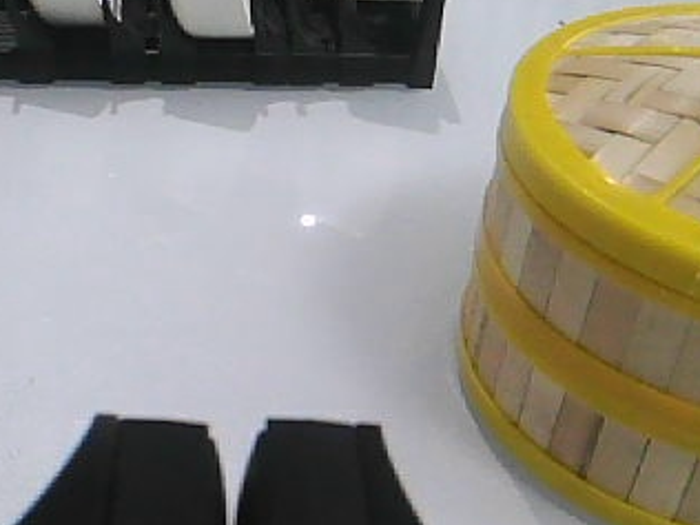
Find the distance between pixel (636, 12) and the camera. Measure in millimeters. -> Its depth is about 526 mm.
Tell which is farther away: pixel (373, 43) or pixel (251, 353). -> I think pixel (373, 43).
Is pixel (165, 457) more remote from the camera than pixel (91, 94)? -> No.
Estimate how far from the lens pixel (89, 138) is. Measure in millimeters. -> It's 661 mm away.
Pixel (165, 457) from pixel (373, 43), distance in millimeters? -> Roughly 646 mm in a straight line.
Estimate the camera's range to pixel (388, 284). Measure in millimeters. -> Its depth is about 573 mm.
